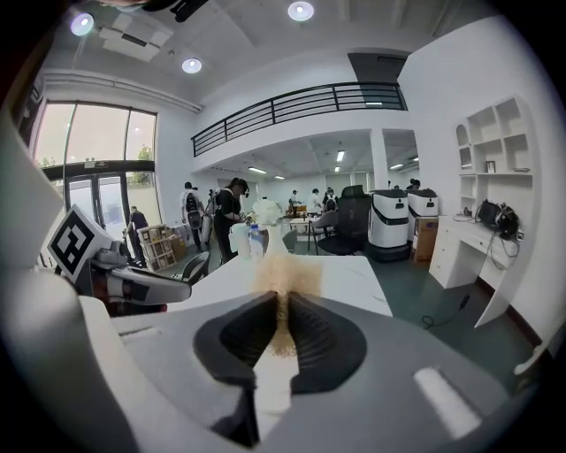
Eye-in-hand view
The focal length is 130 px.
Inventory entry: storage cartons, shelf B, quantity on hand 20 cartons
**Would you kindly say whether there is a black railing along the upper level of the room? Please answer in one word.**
Yes

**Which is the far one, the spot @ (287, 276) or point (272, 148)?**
point (272, 148)

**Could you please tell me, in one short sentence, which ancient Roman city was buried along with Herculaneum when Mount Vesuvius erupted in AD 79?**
The city of Pompeii was buried by that eruption.

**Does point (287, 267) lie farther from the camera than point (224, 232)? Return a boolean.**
False

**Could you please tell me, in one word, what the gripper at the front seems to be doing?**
Grasping

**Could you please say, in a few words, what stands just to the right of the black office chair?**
A white and black machine

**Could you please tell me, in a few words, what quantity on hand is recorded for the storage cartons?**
20 cartons

